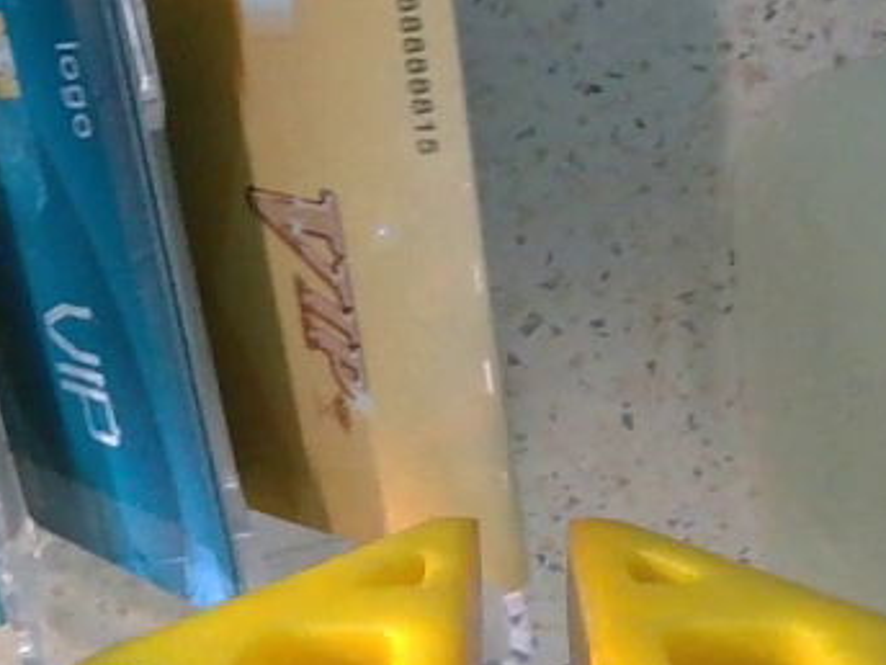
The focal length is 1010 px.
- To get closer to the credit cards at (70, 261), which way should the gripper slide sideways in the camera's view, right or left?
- left
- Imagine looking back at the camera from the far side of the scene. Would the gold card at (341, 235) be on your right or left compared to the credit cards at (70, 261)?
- left
